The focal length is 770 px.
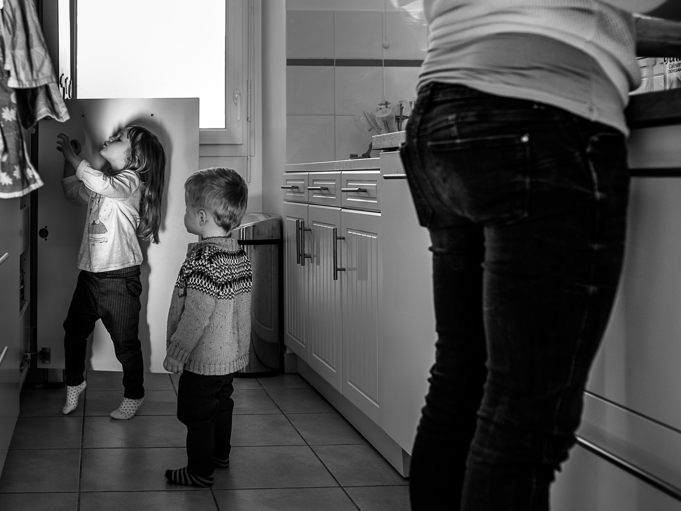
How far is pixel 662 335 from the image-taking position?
3.27 feet

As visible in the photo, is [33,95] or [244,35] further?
[244,35]

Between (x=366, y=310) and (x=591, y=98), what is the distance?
5.15 feet

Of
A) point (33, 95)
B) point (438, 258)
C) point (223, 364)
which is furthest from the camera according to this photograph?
point (223, 364)

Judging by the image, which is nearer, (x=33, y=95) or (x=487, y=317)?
(x=487, y=317)

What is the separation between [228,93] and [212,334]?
2.19 m

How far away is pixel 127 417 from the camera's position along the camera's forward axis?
275cm

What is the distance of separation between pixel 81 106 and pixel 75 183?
0.30 metres

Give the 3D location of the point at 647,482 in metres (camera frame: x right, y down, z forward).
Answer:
(0.40, 0.30, 1.01)

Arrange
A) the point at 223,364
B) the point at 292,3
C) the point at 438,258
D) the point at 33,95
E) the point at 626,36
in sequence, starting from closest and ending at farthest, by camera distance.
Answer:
the point at 626,36
the point at 438,258
the point at 33,95
the point at 223,364
the point at 292,3

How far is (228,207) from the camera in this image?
2.18m

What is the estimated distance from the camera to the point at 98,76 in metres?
3.84

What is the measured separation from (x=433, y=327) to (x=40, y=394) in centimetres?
188

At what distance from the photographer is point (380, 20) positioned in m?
3.69

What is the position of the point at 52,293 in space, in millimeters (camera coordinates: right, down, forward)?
(-1137, 148, 3066)

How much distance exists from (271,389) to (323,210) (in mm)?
823

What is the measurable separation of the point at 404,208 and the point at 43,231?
1668mm

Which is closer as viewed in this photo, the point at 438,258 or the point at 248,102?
the point at 438,258

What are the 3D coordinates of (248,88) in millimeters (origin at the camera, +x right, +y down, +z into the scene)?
(-479, -867, 4025)

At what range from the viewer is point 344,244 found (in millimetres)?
2652

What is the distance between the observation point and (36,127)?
3006mm

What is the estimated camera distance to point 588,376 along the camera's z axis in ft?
3.44

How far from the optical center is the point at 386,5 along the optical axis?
369 cm
